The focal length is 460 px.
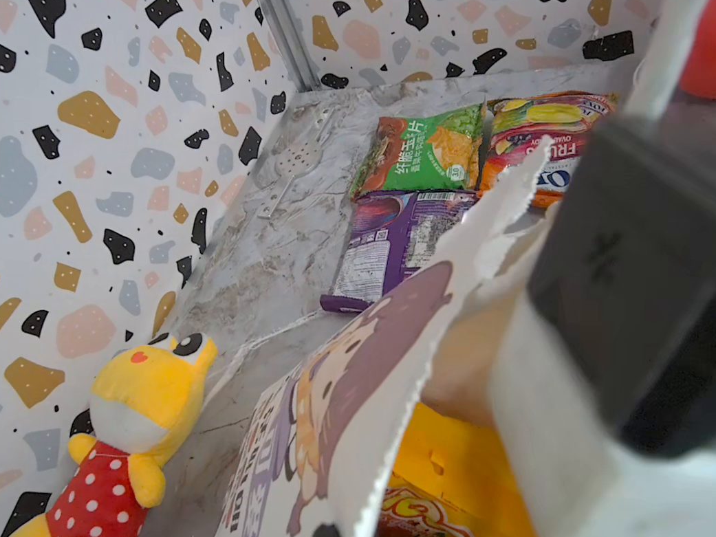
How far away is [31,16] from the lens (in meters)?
0.420

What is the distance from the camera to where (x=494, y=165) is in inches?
18.77

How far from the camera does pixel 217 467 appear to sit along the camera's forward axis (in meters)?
0.400

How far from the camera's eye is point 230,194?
65.6 centimetres

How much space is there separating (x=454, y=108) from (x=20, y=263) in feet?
1.641

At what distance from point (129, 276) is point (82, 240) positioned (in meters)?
0.065

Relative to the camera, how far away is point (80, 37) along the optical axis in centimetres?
46.0

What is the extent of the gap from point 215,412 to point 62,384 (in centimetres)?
16.6

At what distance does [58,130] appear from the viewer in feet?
1.457

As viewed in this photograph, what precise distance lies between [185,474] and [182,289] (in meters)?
0.242

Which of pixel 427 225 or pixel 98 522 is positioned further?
pixel 427 225

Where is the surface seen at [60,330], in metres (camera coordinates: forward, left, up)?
(0.453, 0.297, -0.059)

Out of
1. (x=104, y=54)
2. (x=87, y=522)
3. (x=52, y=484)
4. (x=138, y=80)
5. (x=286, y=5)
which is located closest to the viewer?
(x=87, y=522)

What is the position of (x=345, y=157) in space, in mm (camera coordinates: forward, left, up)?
(604, 17, 131)

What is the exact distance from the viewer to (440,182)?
491 mm

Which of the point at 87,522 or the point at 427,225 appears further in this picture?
the point at 427,225

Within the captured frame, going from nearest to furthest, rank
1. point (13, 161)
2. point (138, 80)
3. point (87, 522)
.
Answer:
point (87, 522) < point (13, 161) < point (138, 80)

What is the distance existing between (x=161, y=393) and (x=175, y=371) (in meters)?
0.022

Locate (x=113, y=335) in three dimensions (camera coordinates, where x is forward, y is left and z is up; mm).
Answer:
(506, 273, -71)

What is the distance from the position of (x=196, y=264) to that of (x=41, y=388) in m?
0.223

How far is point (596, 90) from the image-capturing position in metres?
0.531

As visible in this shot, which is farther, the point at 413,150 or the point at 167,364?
the point at 413,150

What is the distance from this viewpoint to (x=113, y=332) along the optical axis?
506mm
